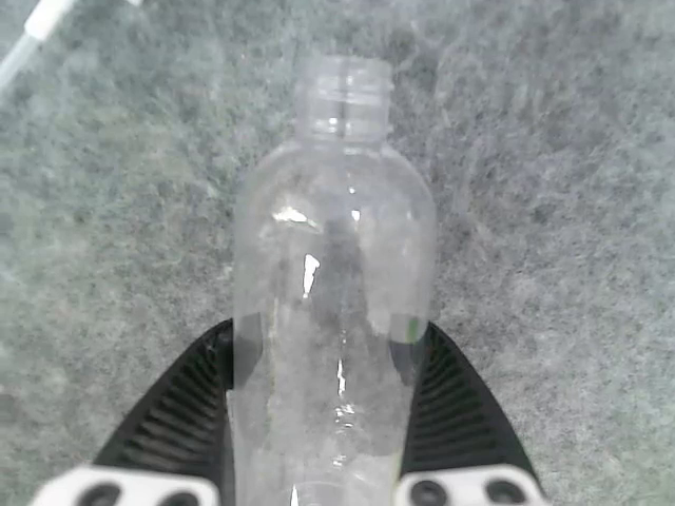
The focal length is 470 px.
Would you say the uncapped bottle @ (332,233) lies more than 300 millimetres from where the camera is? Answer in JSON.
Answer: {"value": false}
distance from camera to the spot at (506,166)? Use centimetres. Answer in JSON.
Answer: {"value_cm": 13.0}
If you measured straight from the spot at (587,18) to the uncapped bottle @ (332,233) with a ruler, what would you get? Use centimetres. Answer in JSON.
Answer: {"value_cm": 8.4}
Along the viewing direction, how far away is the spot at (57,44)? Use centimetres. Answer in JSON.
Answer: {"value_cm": 11.0}
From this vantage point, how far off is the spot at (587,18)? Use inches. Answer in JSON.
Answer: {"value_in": 4.7}
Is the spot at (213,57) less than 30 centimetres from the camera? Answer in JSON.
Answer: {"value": true}
